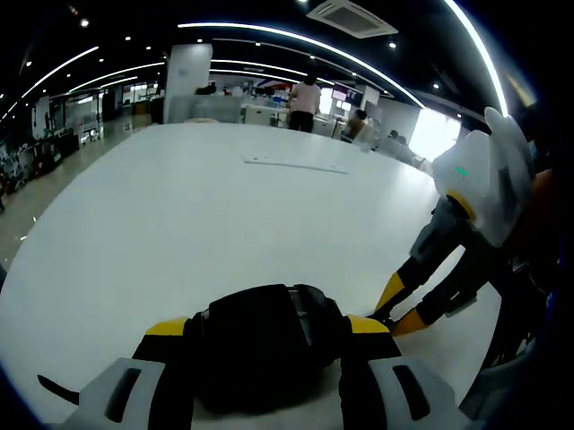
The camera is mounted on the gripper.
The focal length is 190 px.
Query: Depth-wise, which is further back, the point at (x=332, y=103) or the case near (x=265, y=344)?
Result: In this photo, of the point at (x=332, y=103) and the case near (x=265, y=344), the more distant one is the point at (x=332, y=103).
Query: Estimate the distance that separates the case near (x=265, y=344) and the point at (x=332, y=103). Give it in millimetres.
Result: The straight-line distance between the case near (x=265, y=344) and the point at (x=332, y=103) is 4084 mm.
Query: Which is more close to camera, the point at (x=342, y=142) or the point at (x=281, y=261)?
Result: In the depth comparison of the point at (x=342, y=142) and the point at (x=281, y=261), the closer one is the point at (x=281, y=261).
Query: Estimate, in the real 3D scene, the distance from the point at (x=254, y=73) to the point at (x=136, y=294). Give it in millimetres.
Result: Measured point to point, the point at (x=254, y=73) and the point at (x=136, y=294) are 6691 mm apart.
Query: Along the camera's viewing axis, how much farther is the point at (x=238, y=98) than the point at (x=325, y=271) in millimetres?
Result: Measured from the camera, the point at (x=238, y=98) sits behind the point at (x=325, y=271) by 726 mm.
